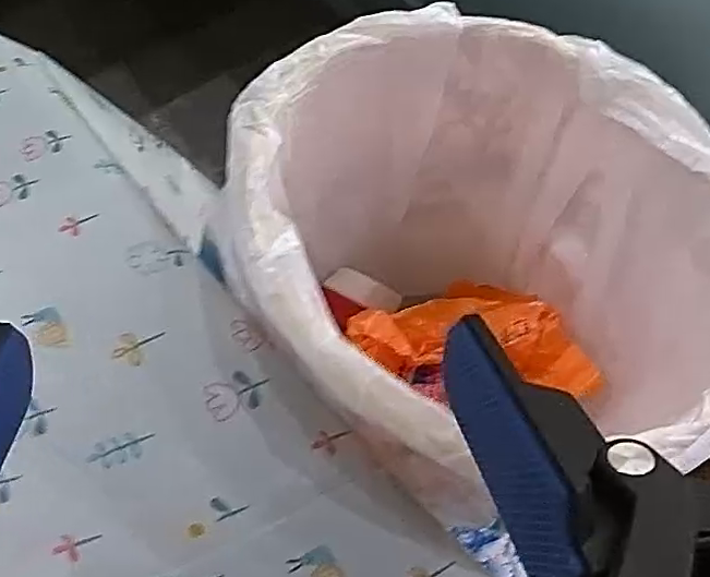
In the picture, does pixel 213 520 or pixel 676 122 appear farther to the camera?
pixel 676 122

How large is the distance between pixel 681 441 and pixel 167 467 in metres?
0.189

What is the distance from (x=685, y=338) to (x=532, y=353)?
0.091 m

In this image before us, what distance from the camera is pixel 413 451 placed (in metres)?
0.234

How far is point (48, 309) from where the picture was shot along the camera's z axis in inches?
9.77

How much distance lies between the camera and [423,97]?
375 mm

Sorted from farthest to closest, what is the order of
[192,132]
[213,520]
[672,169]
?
[192,132], [672,169], [213,520]

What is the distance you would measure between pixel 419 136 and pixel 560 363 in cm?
16.0

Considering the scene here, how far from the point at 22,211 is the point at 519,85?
0.911ft

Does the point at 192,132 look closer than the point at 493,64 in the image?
No

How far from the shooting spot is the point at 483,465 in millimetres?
107

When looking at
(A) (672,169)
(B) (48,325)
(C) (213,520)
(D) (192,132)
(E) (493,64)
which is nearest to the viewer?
(C) (213,520)

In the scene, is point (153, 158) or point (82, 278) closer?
point (82, 278)

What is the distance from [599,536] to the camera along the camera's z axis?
2.99 inches

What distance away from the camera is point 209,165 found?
2.811ft

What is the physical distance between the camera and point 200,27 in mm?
981

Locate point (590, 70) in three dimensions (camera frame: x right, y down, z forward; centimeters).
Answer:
(13.5, -11.3, 34.4)

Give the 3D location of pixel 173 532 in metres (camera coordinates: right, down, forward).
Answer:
(-0.058, 0.087, 0.217)

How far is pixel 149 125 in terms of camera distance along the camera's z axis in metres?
0.873

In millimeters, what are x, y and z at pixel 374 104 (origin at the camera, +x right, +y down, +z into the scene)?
(12, -100, 360)

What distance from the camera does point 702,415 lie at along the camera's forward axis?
23.9cm

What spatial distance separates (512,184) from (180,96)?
2.072 ft

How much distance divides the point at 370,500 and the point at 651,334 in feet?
0.681
